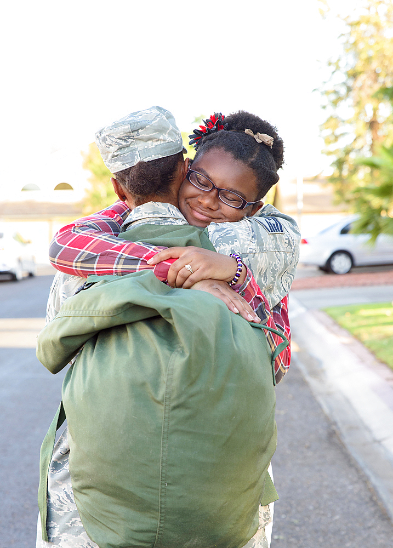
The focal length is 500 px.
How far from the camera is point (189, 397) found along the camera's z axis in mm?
1022

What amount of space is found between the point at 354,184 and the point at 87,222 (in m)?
16.7

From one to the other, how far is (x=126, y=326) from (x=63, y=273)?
445mm

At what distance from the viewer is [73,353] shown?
1185 mm

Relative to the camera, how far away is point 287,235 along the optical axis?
4.92ft

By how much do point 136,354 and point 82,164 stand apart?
26153mm

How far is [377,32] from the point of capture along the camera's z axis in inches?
590

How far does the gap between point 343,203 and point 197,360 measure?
20.6m

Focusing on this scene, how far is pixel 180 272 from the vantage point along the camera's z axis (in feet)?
4.05

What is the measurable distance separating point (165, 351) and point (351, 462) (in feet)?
10.6

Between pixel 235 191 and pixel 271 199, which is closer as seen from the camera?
pixel 235 191

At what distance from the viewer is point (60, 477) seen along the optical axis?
1.34 meters

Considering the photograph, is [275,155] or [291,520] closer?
[275,155]

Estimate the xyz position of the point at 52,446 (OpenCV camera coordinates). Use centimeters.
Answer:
(-39, 47, 137)

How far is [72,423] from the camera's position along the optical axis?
1106mm

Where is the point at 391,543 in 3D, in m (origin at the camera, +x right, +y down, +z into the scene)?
(1.08, 1.49, 2.79)

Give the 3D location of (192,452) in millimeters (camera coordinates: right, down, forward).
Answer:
(-8, 369, 1037)

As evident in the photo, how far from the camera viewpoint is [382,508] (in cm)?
314

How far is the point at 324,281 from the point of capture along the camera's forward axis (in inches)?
516

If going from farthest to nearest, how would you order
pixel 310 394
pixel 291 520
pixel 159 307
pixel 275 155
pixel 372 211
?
1. pixel 372 211
2. pixel 310 394
3. pixel 291 520
4. pixel 275 155
5. pixel 159 307

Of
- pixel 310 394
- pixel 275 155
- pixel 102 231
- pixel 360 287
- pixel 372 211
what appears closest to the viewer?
pixel 102 231

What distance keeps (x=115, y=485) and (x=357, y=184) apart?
16811mm

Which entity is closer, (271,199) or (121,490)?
(121,490)
